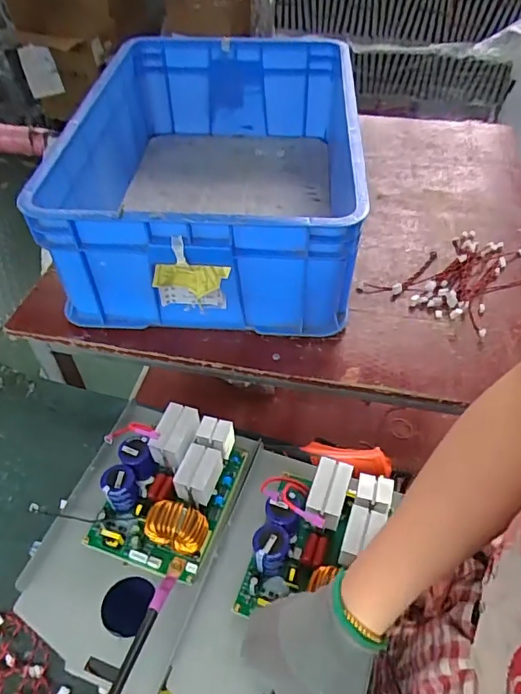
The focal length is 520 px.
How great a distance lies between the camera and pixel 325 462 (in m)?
0.51

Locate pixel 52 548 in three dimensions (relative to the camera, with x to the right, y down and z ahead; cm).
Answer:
(-20.8, 20.2, 51.9)

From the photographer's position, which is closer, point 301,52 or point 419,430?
point 301,52

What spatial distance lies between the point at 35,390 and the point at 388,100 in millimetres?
1949

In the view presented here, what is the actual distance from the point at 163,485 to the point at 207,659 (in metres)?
0.17

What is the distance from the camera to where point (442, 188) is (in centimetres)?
101.3

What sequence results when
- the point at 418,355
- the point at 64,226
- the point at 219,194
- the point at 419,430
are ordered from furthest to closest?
1. the point at 419,430
2. the point at 219,194
3. the point at 418,355
4. the point at 64,226

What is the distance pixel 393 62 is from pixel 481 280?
155.6 cm

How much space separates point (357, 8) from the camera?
1.81 metres

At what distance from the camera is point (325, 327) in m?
0.74

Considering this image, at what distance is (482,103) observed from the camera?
203.1cm

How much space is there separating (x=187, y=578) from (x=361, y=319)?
0.43m

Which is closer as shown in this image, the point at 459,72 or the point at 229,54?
the point at 229,54

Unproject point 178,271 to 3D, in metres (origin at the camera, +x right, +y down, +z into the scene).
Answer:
(-0.104, -0.097, 0.662)

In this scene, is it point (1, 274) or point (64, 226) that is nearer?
point (64, 226)

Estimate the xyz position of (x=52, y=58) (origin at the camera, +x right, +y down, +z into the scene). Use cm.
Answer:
(-83.0, -115.5, 207.3)

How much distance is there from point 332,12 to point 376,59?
248 mm

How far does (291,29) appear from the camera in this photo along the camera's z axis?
2065 millimetres

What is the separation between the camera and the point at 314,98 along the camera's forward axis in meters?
1.04

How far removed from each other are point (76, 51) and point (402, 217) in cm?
182.7

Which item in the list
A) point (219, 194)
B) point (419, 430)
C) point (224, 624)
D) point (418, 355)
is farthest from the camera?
point (419, 430)

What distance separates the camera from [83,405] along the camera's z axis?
0.75 meters

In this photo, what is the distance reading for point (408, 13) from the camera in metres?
2.08
